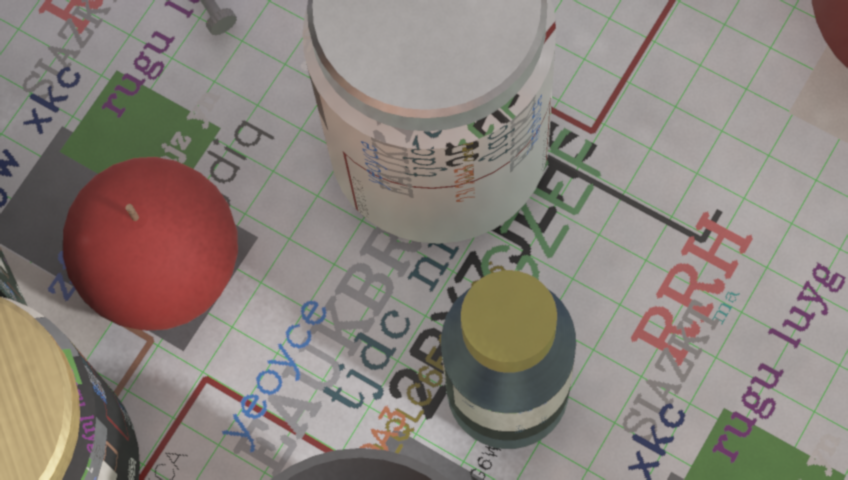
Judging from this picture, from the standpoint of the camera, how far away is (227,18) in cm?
69.4

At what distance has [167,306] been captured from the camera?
2.051ft

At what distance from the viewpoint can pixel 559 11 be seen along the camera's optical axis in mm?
699

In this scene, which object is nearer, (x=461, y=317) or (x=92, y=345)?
(x=461, y=317)

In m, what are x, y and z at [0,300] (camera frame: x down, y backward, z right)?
(0.019, -0.567, -0.133)

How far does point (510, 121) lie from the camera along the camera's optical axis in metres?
0.577

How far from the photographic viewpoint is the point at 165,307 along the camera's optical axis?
62.5 cm

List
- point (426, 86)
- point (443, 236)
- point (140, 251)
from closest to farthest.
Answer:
point (426, 86) → point (140, 251) → point (443, 236)

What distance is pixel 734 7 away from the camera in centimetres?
69.7

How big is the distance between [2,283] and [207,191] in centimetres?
7.8

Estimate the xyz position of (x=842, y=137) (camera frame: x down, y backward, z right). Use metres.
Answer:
(-0.039, -0.678, 0.158)

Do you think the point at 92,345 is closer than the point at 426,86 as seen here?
No

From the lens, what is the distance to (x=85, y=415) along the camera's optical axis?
1.872 feet

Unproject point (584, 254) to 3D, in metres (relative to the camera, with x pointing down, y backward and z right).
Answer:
(0.005, -0.668, 0.060)

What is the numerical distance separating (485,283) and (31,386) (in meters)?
0.144

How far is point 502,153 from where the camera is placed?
59.9 cm

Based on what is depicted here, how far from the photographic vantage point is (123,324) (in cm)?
63.7

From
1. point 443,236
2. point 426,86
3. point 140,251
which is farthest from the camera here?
point 443,236

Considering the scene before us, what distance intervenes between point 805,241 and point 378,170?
0.556 feet

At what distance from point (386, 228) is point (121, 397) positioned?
115 mm

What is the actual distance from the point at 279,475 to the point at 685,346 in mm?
178

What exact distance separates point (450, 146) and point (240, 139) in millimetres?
138

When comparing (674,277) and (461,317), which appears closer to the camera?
(461,317)
